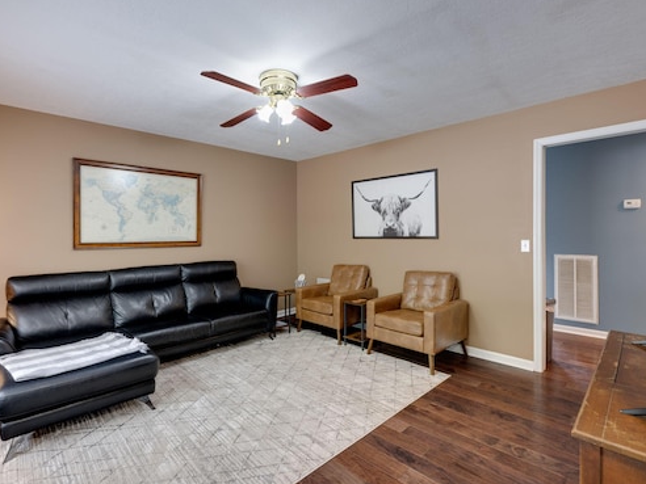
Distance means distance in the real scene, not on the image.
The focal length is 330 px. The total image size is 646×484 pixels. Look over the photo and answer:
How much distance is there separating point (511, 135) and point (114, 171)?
4.23 metres

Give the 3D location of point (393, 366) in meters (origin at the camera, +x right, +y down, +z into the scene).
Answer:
(0.69, 1.25, 3.42)

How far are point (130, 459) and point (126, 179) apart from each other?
2.91 m

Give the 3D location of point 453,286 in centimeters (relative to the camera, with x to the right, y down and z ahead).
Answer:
(144, 50, 384)

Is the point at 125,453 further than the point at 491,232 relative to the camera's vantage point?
No

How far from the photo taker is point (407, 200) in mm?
4312

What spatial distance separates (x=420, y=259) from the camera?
4.22m

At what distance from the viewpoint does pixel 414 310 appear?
12.8 feet

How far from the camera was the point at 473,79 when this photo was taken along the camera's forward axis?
2722 millimetres

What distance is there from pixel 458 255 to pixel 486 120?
4.81ft

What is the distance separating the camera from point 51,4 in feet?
5.53

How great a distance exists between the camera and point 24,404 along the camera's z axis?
1.88 m

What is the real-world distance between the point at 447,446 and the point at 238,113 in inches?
129

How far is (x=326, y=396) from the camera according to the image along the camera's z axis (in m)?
2.77

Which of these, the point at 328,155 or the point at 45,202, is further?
the point at 328,155

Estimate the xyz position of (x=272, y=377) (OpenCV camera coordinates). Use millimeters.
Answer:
(-483, 1261, 3101)

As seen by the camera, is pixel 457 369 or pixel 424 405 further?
pixel 457 369

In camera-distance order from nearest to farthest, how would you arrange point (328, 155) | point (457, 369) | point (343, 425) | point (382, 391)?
point (343, 425), point (382, 391), point (457, 369), point (328, 155)

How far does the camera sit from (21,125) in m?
3.03

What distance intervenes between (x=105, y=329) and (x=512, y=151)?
14.4 feet

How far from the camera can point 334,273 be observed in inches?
195

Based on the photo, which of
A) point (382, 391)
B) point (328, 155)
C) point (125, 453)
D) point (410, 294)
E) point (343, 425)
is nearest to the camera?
point (125, 453)

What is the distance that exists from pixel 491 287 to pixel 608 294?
77.1 inches
